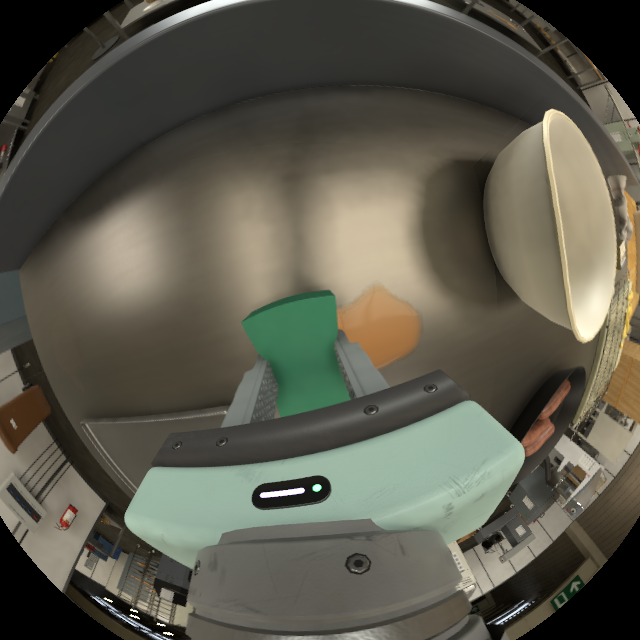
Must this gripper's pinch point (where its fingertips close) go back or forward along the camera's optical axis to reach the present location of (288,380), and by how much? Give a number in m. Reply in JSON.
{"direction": "back", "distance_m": 0.024}

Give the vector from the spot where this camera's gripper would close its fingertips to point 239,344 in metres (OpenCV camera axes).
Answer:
(-0.057, -0.005, 0.004)

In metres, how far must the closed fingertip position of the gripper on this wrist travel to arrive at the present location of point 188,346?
0.108

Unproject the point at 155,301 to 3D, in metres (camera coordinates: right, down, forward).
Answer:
(-0.152, -0.017, 0.170)

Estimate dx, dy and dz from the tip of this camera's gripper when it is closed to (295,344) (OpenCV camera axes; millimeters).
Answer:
(-4, -10, -30)

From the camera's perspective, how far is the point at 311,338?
153mm

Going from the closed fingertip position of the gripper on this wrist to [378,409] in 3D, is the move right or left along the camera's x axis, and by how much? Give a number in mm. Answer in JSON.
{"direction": "right", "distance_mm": 31}

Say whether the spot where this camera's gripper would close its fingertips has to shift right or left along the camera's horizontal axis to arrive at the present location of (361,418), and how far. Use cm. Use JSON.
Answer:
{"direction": "right", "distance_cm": 2.5}

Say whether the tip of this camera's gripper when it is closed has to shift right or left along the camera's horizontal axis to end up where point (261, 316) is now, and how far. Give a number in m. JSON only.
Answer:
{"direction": "left", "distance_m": 0.026}

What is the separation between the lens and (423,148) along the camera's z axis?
0.155m

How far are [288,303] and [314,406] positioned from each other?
83 millimetres

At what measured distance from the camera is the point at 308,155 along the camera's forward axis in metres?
0.153

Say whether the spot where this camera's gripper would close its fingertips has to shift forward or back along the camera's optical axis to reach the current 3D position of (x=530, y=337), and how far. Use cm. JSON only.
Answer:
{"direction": "forward", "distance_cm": 3.8}

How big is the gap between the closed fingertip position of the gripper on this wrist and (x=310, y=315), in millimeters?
46

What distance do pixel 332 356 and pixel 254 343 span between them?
0.181 feet

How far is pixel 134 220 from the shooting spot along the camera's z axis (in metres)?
0.148

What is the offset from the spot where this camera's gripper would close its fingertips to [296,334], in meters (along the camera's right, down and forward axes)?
(-0.003, -0.017, -0.031)

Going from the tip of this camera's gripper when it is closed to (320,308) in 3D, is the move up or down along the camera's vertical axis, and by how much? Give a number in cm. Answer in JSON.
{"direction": "up", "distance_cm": 3.4}

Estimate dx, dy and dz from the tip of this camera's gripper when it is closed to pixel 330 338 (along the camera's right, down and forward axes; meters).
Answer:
(0.020, -0.014, -0.029)

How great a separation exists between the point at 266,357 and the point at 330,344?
0.150 ft
